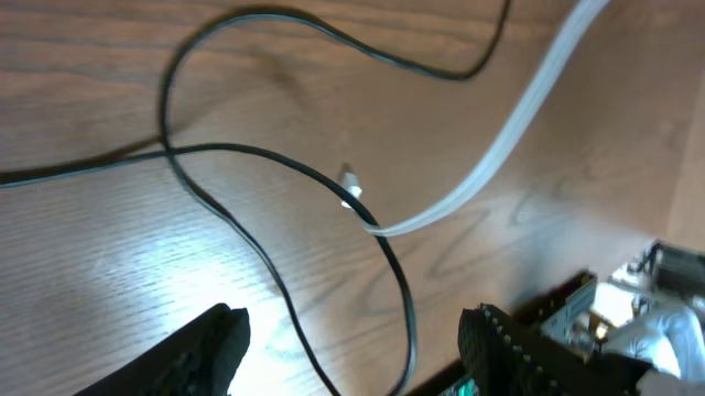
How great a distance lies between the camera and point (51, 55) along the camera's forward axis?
7.21 inches

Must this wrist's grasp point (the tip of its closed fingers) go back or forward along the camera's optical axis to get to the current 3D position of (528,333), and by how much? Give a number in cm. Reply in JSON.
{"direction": "back", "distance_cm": 2.0}

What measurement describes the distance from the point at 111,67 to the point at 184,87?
38 mm

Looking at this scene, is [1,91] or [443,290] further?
[443,290]

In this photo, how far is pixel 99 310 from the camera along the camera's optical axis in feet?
0.743

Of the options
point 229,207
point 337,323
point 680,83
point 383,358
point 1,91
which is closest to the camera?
point 1,91

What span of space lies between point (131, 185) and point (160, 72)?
0.071 metres

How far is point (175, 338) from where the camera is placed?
72 mm

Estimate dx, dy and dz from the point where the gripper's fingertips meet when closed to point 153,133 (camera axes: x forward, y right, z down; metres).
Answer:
(0.122, -0.122, -0.073)

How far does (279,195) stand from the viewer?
0.273 meters

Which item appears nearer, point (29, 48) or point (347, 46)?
point (29, 48)

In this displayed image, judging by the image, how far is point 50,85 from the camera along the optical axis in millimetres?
186

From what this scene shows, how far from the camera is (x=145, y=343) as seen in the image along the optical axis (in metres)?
0.248

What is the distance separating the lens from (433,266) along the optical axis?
0.395m

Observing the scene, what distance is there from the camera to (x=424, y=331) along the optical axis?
1.367 feet

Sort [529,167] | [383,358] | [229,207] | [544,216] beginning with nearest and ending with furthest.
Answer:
[229,207]
[383,358]
[529,167]
[544,216]

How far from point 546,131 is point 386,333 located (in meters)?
0.314

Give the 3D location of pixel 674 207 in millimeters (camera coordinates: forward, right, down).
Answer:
(781, 704, 20)

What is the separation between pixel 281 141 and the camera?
26.3cm

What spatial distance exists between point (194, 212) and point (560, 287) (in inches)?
22.72

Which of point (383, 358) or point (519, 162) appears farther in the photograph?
point (519, 162)

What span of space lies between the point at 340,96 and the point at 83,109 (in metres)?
0.165

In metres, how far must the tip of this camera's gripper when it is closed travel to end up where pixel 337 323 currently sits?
0.260

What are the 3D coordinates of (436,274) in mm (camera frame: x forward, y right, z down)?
(400, 91, 85)

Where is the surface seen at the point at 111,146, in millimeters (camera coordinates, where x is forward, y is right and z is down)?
(207, -142, -30)

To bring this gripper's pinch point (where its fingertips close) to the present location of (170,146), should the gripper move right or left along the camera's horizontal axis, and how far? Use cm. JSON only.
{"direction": "left", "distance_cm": 11.5}

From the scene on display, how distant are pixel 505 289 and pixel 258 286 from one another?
35.4cm
